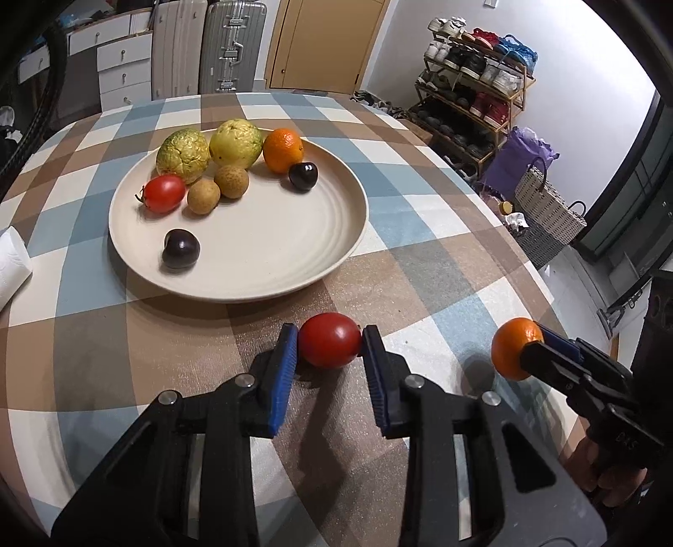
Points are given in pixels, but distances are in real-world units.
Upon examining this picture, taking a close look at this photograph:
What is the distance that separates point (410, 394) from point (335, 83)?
2.53 m

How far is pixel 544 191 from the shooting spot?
0.66 m

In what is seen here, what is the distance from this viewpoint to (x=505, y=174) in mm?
1018

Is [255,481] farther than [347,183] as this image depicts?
No

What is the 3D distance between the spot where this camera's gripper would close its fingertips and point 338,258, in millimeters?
48

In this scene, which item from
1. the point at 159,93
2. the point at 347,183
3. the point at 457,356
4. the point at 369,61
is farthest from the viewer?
the point at 369,61

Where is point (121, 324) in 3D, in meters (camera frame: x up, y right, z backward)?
(-0.035, -0.121, -0.112)

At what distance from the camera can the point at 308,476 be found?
9.4 centimetres

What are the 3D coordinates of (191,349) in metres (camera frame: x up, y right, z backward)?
(-0.046, -0.073, -0.119)

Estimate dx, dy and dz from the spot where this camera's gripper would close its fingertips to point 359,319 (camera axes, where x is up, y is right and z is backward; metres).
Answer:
(0.000, 0.019, -0.028)

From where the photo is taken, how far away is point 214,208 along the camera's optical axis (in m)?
0.18

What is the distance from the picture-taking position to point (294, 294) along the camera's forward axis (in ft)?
0.52

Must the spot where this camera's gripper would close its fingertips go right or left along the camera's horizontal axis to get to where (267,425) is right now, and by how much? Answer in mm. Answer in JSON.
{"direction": "left", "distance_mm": 18}

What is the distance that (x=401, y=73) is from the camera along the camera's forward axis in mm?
1659

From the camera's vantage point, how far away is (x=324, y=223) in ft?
0.65

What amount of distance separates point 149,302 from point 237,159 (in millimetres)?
130

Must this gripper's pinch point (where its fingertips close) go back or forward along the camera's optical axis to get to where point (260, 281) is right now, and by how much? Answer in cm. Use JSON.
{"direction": "forward", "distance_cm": 2.2}

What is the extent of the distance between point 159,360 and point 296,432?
8.1 centimetres

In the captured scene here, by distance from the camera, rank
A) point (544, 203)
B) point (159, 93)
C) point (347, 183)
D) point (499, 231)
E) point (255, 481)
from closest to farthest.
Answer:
point (255, 481)
point (347, 183)
point (499, 231)
point (544, 203)
point (159, 93)

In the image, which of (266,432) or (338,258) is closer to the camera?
(266,432)

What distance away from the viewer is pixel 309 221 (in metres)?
0.20

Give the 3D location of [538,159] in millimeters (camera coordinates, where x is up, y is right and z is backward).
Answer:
(396, 790, -676)

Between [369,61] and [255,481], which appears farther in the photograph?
[369,61]

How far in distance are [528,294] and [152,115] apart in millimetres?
552

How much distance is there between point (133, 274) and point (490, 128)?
1.51 metres

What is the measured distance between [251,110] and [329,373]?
0.37 m

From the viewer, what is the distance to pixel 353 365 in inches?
5.45
